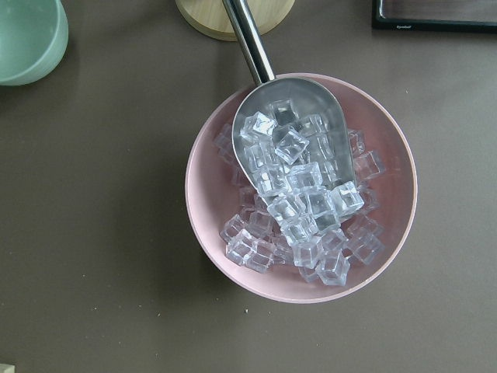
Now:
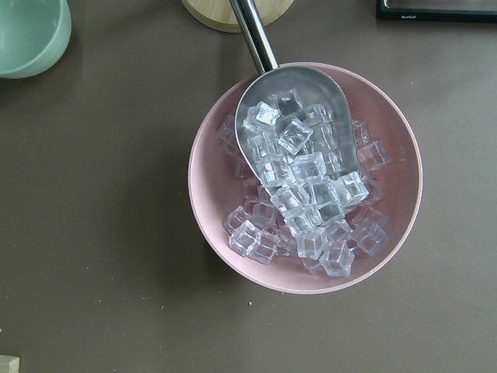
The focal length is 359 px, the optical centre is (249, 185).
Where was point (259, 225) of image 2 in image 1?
[256, 234]
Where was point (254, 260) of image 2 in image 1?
[250, 269]
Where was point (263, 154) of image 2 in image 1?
[260, 164]
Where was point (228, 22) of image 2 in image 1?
[225, 31]
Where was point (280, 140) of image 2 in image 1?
[277, 150]
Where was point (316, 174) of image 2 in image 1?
[312, 184]
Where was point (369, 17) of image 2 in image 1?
[364, 27]
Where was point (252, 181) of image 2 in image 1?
[249, 189]
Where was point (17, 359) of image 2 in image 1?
[12, 367]
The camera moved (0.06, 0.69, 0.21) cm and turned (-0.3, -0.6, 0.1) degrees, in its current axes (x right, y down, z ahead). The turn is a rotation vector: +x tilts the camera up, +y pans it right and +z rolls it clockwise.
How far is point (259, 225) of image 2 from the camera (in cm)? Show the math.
Match in image 1: (256, 234)
Lens distortion: small
Corrected for the turn = (256, 234) rotated by (0.3, 0.6, -0.1) degrees = (260, 232)
Disparity in y = 232 - 225 = 7 px, too small to triangulate
Depth ≈ 34.4 cm
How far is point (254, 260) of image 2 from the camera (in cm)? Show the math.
Match in image 1: (250, 269)
Lens distortion: small
Corrected for the turn = (250, 269) rotated by (0.3, 0.6, -0.1) degrees = (254, 267)
Disparity in y = 267 - 260 = 7 px, too small to triangulate
Depth ≈ 34.1 cm
